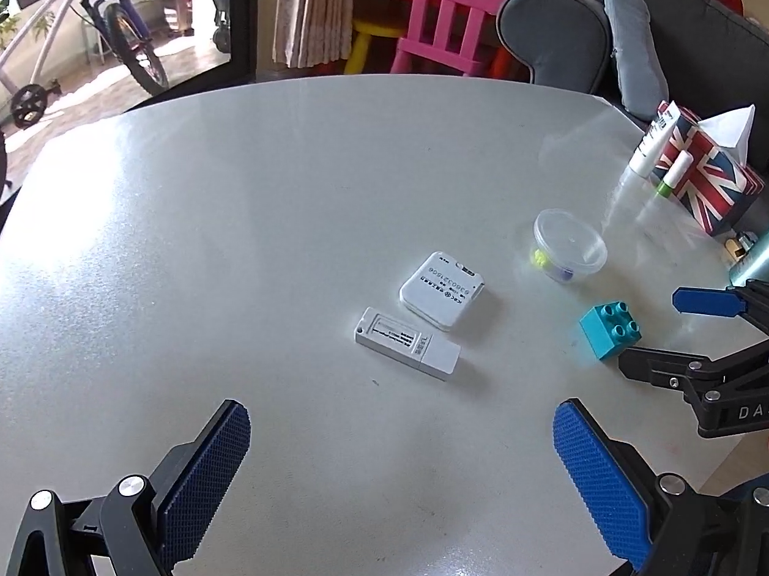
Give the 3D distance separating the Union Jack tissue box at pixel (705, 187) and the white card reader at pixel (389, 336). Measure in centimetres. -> 44.4cm
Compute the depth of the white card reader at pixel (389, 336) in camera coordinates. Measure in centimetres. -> 20.2cm
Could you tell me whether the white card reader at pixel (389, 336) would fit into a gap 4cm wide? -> yes
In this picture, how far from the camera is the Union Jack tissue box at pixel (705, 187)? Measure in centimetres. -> 34.4cm
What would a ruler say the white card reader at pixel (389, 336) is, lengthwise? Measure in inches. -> 2.2in
